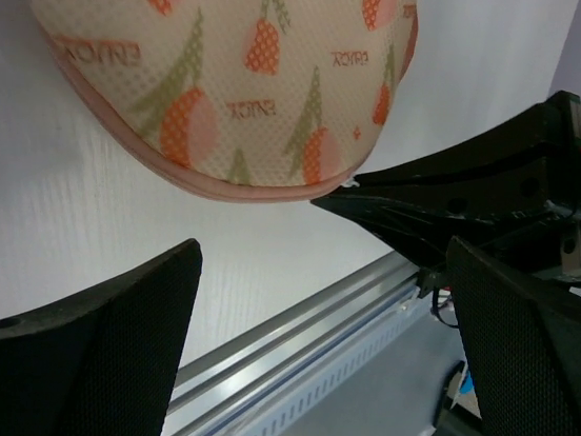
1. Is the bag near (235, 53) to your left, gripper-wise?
yep
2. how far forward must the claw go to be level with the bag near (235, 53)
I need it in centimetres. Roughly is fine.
6 centimetres
